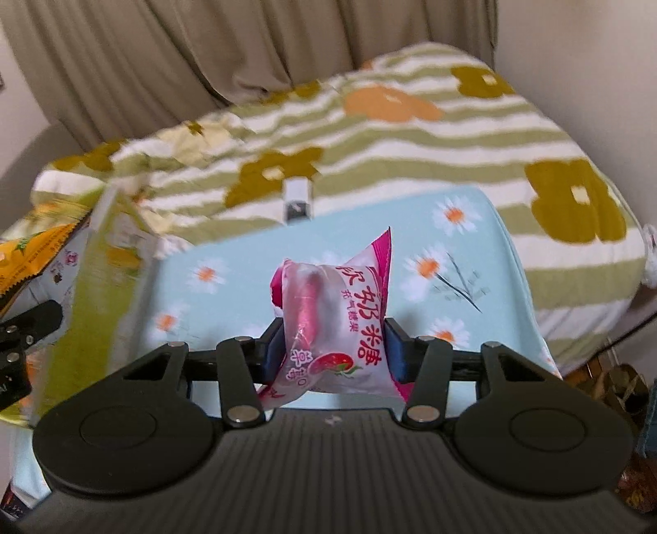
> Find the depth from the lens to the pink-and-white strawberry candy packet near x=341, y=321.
120 mm.
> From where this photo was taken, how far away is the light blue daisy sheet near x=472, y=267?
267 mm.
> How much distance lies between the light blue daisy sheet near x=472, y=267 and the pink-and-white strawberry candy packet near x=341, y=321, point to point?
197 mm.
